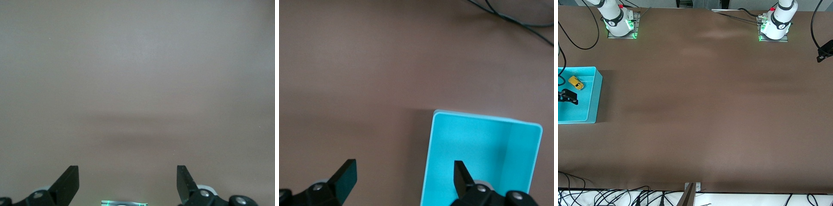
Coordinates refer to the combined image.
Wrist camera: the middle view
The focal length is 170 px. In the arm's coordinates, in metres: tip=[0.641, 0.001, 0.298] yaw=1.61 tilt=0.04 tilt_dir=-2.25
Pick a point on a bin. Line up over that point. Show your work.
Bin: at (481, 150)
Spot straight below the gripper: (415, 115)
Gap right in the image: about 0.183 m
Gap up in the image: about -0.102 m
Image right, in the arm's axes = (cos(yaw), sin(yaw)) = (cos(1.61), sin(1.61)) = (-0.039, 0.999)
Image up, in the arm's axes = (-sin(yaw), cos(yaw)) = (-0.999, -0.039)
Move = gap right * image right + gap up * image up = 0.183 * (-0.039, 0.999) + (-0.102) * (-0.999, -0.039) = (0.095, 0.187) m
Target = tip + move = (0.641, 0.001) + (0.095, 0.187) = (0.736, 0.188) m
Length of the move = sqrt(0.095^2 + 0.187^2) = 0.210 m
Lined up before the move (within 0.02 m)? 0.210 >= 0.02, so no
